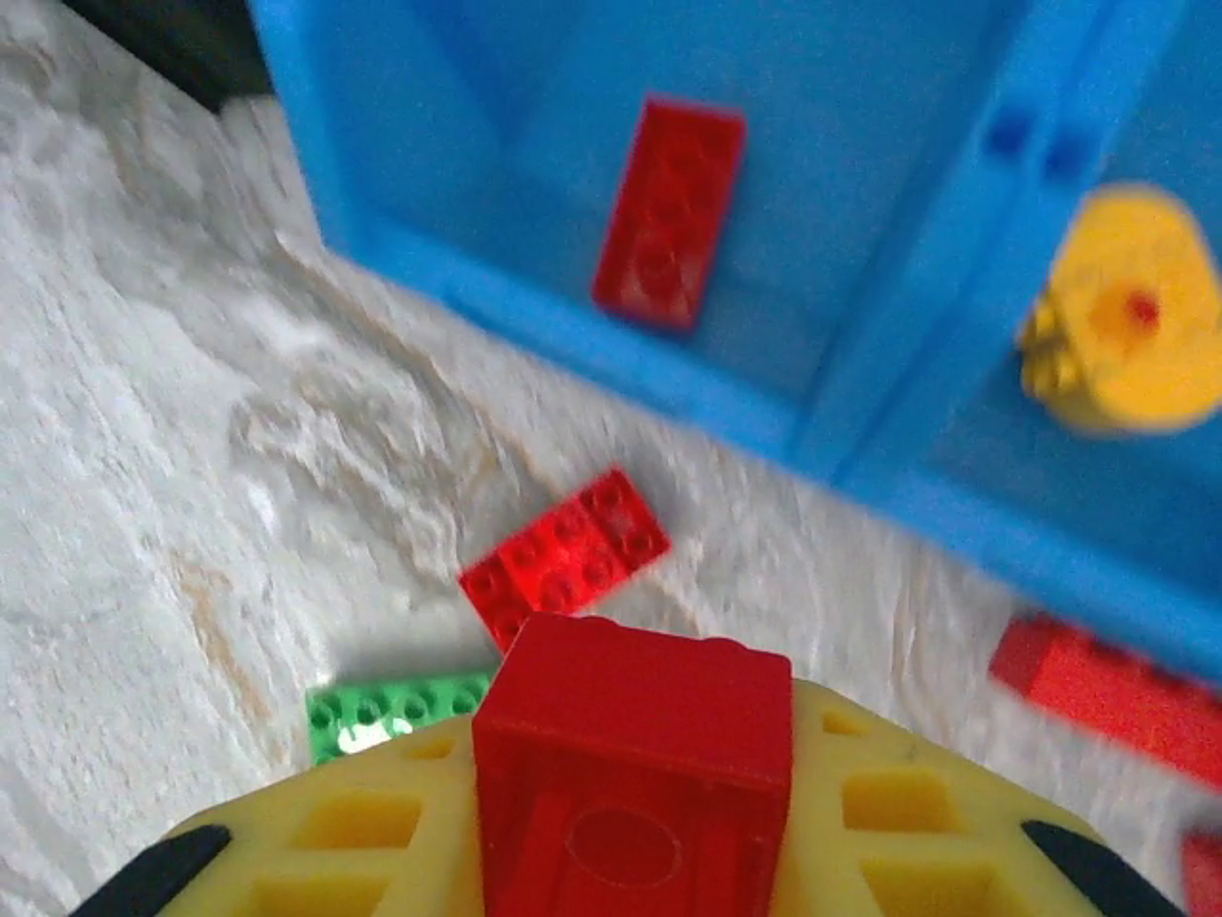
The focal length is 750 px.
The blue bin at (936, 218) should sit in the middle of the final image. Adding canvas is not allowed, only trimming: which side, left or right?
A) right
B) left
B

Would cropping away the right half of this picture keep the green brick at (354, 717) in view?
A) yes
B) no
A

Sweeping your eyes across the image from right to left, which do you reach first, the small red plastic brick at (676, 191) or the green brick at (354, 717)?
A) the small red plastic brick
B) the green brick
A

